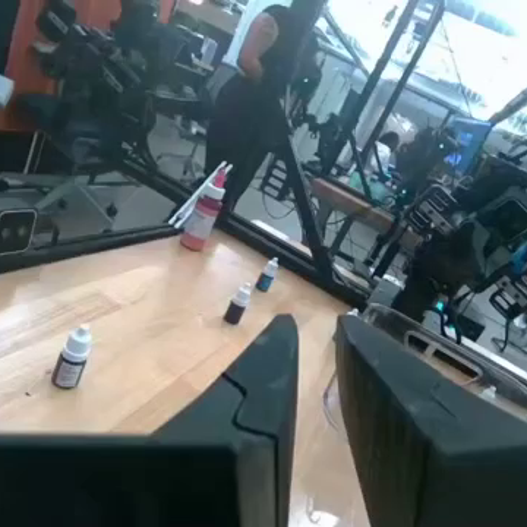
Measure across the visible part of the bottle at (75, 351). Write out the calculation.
Real span ≈ 4.7 cm
Edge pixels: (62, 386), (86, 325)
Span in the image = √((86 − 62)² + (386 − 325)²) = 66 px
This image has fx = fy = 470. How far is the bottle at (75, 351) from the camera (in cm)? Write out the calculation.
Distance = focal length × real span / span in the image = 470 × 4.7 / 66 = 33.5 cm
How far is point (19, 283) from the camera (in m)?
0.429
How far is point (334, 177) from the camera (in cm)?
223.2
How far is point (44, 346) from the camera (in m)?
0.369
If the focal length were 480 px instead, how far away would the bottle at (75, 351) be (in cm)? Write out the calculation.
Distance = focal length × real span / span in the image = 480 × 4.7 / 66 = 34.2 cm
